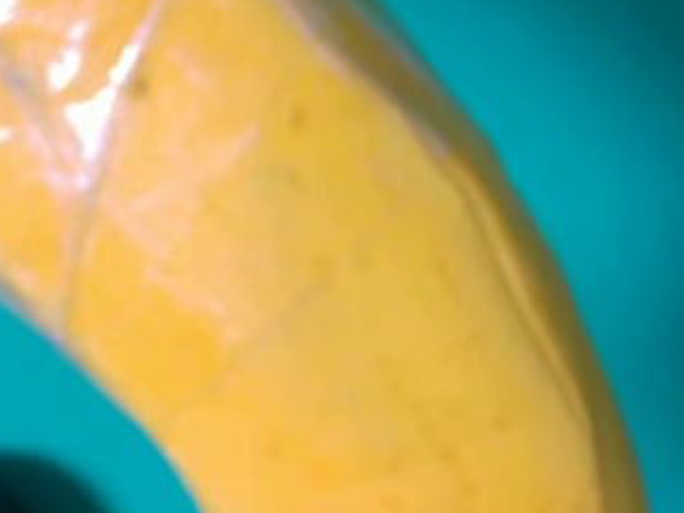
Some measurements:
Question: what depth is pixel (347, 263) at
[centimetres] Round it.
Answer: 8cm

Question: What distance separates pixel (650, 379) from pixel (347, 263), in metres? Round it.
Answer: 0.18m

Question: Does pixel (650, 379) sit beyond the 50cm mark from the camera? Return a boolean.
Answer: false

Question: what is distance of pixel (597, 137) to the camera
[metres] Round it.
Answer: 0.24m

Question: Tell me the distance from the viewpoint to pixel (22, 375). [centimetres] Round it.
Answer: 26cm

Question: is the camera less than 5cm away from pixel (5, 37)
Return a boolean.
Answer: false

